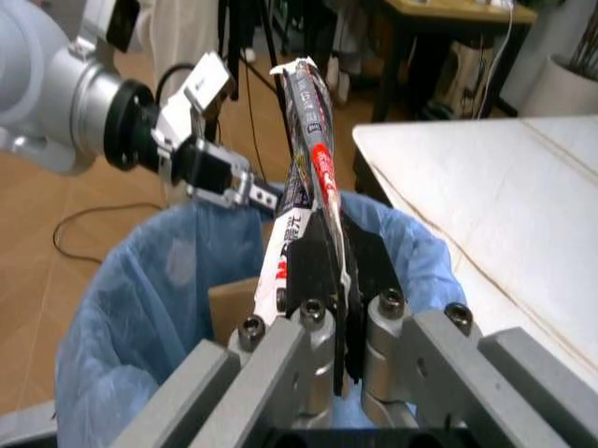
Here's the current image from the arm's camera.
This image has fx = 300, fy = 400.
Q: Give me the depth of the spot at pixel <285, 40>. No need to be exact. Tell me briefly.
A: About 259 centimeters.
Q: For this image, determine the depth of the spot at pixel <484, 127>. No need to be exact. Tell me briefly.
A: 58 centimeters.
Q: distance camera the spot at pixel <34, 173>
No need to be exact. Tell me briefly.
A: The depth is 137 centimeters.
